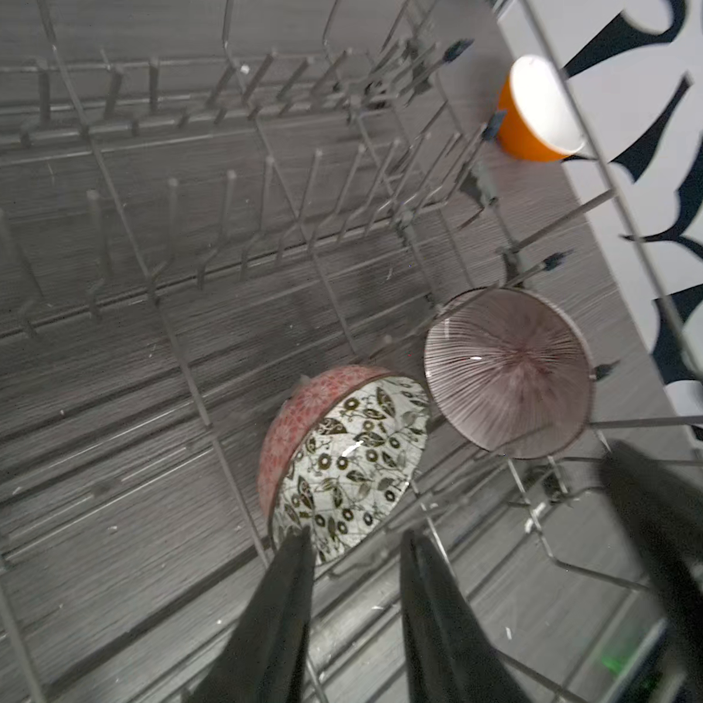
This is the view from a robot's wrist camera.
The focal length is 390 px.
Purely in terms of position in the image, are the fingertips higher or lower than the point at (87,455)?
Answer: Lower
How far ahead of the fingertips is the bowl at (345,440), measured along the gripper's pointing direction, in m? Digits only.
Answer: 0.14
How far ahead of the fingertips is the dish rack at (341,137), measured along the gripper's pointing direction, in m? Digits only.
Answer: 0.34
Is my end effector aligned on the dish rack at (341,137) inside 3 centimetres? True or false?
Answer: False
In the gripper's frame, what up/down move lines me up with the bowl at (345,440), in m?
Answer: 0.08 down
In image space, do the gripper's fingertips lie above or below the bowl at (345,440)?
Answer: Below
